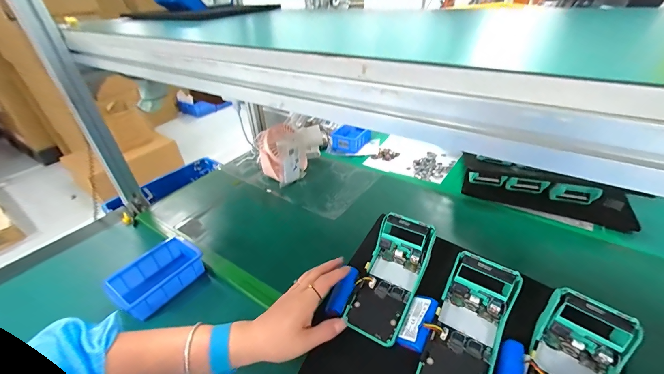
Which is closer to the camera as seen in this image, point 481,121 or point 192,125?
point 481,121

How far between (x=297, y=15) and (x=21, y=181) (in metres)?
2.089

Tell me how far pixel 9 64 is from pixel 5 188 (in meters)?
0.770

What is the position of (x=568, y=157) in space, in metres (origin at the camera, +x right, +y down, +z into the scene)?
(0.155, -0.020, 0.193)

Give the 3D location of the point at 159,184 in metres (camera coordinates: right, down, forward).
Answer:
(-0.668, -0.010, 1.144)

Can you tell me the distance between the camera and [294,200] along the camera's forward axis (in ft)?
2.552

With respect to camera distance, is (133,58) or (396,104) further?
(133,58)

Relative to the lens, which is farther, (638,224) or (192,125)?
(192,125)

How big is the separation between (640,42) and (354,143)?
64.6 cm

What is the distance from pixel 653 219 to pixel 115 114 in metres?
2.271

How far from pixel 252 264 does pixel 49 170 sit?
1.934 metres

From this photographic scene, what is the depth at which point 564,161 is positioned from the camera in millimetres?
195

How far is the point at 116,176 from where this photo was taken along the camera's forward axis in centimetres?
86.2

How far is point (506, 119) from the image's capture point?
0.196 meters

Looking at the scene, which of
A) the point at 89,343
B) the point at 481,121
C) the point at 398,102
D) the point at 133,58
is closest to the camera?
the point at 481,121

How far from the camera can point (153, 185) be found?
1.122 m

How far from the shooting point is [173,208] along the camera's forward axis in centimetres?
72.6

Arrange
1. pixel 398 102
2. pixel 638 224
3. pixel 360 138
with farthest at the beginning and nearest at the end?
pixel 360 138, pixel 638 224, pixel 398 102

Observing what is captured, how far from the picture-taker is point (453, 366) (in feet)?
1.142

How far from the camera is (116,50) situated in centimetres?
44.5

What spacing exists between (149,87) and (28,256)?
41.8cm

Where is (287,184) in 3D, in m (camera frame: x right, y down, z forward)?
(-0.120, -0.007, 0.794)

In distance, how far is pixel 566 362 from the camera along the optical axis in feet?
1.121
